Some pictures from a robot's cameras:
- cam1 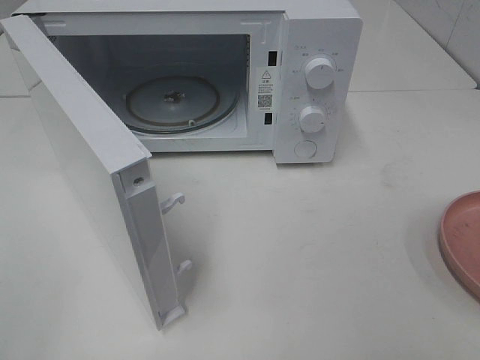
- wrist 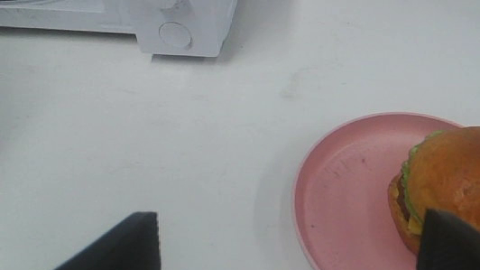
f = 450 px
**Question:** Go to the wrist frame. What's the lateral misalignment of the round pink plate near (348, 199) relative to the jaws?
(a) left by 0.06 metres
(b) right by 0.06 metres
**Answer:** b

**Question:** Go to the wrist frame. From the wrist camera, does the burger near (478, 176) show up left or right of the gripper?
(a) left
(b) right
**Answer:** b

